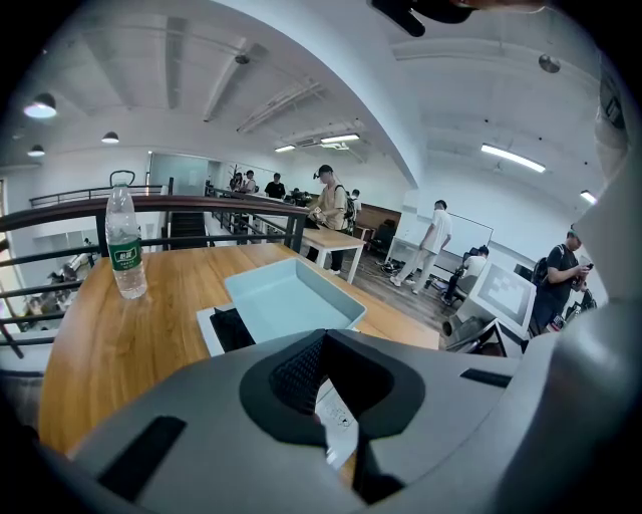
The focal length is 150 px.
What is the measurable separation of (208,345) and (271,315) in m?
0.116

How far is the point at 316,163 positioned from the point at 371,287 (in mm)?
5208

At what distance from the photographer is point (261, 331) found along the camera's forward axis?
0.648 feet

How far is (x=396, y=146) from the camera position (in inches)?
67.34

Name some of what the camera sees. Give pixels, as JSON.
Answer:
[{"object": "clear plastic water bottle", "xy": [124, 247]}]

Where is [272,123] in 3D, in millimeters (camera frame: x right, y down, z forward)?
(-1542, -4122, 3738)

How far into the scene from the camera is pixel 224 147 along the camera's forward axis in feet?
13.766

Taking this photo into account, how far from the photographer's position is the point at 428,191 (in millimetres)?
3166

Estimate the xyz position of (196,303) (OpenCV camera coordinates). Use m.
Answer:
(-0.343, 0.132, 0.334)

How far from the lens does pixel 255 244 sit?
0.852 m

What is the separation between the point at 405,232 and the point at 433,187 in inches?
53.95

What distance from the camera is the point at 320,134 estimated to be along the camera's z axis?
3.801 m

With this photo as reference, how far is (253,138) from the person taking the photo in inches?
182.46

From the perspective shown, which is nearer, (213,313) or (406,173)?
(213,313)

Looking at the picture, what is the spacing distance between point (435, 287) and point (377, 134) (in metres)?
2.998

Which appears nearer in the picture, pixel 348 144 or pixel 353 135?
pixel 353 135

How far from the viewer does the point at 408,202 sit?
3512mm

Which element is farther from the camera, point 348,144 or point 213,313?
point 348,144
